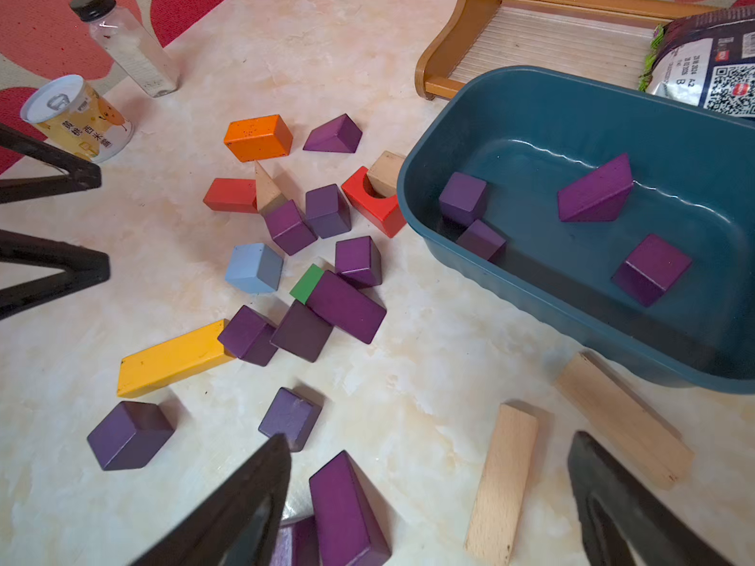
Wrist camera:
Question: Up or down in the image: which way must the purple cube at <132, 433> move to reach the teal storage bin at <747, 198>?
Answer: up

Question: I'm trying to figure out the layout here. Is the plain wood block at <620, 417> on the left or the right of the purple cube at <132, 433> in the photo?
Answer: right

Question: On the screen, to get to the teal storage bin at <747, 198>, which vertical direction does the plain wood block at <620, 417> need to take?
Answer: up

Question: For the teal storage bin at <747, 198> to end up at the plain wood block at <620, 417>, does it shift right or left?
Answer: left

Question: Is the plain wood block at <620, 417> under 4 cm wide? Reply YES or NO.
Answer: YES

